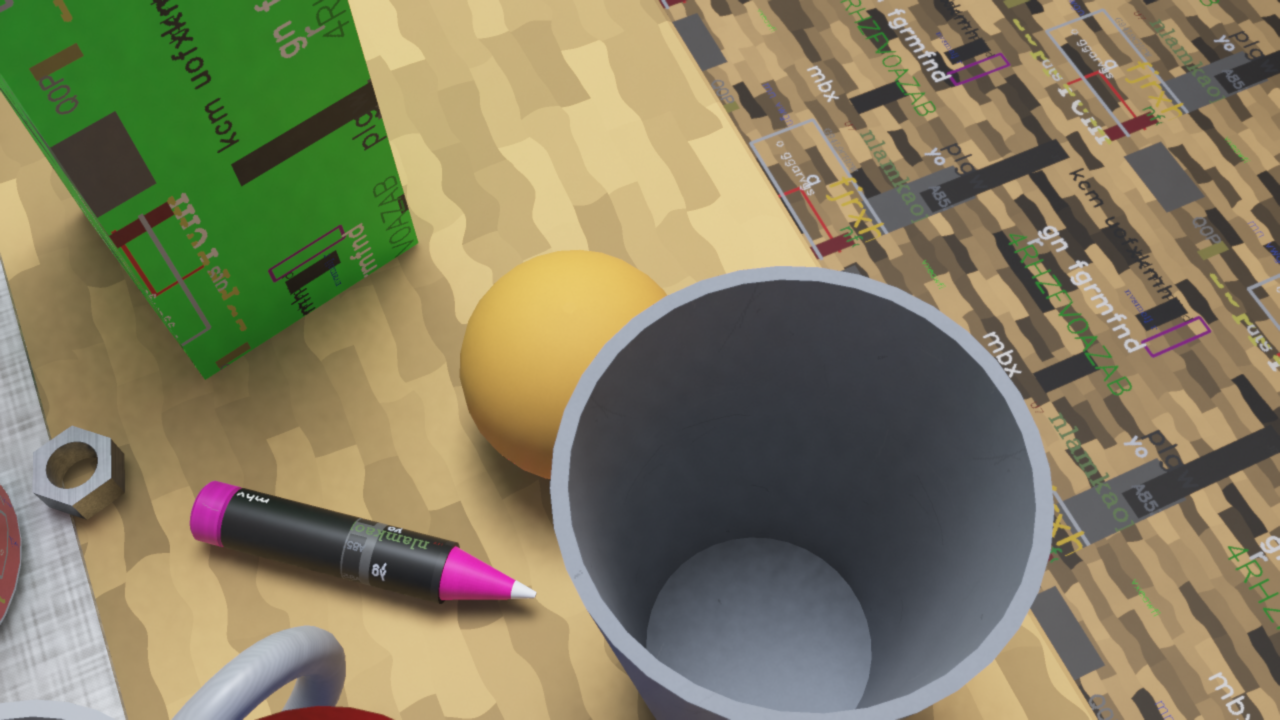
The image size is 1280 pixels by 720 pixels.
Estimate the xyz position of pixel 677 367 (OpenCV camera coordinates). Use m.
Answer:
(0.007, 0.001, 0.256)

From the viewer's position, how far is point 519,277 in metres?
0.309

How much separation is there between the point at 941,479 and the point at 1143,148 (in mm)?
1174

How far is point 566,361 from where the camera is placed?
0.295 meters

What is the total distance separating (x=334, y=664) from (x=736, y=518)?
0.102m

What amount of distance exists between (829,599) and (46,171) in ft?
0.845

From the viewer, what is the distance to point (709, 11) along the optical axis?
1412mm

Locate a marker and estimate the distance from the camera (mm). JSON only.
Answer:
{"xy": [345, 546], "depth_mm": 316}

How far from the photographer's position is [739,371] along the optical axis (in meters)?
0.267

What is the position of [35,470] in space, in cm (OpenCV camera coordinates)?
(-15.1, 2.8, 32.9)

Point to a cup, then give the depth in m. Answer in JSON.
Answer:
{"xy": [800, 500], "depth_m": 0.309}

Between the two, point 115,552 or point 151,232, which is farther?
point 115,552

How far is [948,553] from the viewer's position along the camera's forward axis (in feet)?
0.867

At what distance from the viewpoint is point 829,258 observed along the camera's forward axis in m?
1.265

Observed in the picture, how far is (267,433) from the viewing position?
34.7 cm

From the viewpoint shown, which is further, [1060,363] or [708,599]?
[1060,363]

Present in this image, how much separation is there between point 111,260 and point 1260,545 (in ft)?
3.386

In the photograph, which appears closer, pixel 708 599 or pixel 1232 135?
pixel 708 599

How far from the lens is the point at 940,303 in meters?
1.240
